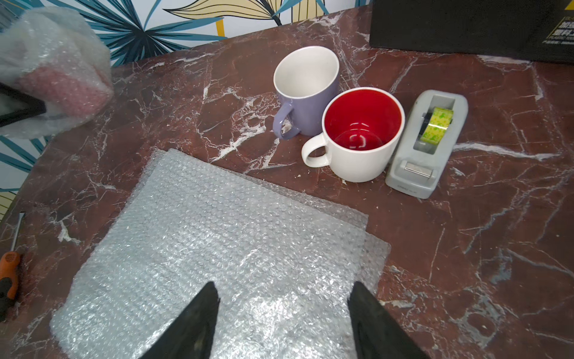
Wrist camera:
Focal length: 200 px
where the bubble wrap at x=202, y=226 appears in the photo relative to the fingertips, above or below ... Above.
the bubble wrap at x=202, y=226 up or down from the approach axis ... Down.
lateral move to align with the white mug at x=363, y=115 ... Right 10.3 cm.
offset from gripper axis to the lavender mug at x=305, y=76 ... Right 3.4 cm / up 7.8 cm.
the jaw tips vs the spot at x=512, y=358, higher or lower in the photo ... Higher.
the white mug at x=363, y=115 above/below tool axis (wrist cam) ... Up 3.8 cm.
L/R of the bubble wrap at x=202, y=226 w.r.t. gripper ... Left.
